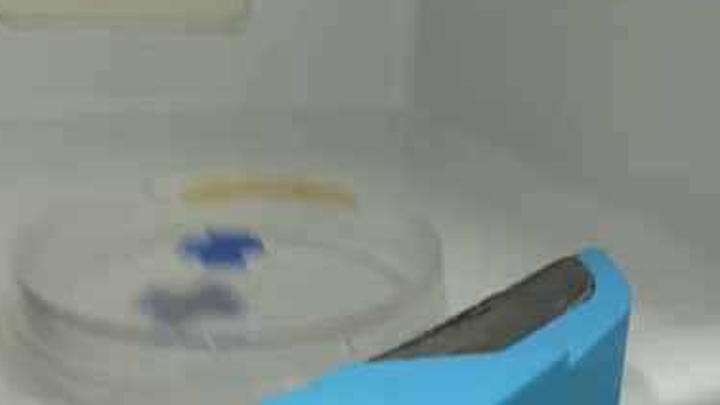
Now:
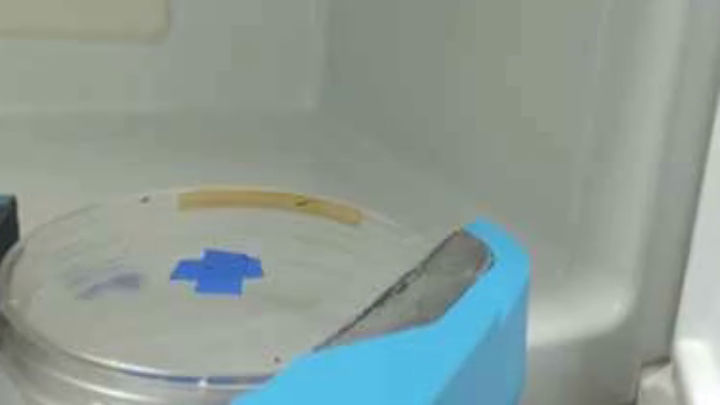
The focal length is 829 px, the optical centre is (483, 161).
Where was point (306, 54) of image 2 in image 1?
[393, 44]
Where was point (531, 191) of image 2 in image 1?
[686, 193]
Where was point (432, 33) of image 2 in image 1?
[548, 10]
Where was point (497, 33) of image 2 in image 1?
[637, 3]
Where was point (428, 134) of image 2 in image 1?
[543, 128]
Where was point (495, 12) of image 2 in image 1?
out of view
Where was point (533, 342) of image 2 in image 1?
out of view
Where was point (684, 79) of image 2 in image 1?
out of view
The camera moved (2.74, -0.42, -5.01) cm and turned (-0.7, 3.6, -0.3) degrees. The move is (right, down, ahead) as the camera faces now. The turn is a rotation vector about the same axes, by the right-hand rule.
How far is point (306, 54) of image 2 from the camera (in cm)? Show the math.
Match in image 1: (393, 44)
Lens distortion: small
Without the rotation = (393, 44) rotated by (0.7, -3.6, 0.3) degrees = (340, 32)
Parallax in x = 340 - 306 = 34 px
Pixels from centre = 340 - 483 = -143 px
Depth = (focal length * move right - pixels from centre * move ahead) / parallax = (829 * 2.74 - (-143) * (-5.01)) / 34 = (2271.46 - 716.43) / 34 = 1555.03 / 34 = 45.7 cm
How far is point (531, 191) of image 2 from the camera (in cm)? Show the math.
Match in image 1: (686, 193)
Lens distortion: small
Without the rotation = (686, 193) rotated by (0.7, -3.6, 0.3) degrees = (631, 183)
Parallax in x = 631 - 531 = 100 px
Pixels from centre = 631 - 483 = 148 px
Depth = (focal length * move right - pixels from centre * move ahead) / parallax = (829 * 2.74 - 148 * (-5.01)) / 100 = (2271.46 - (-741.48)) / 100 = 3012.94 / 100 = 30.1 cm
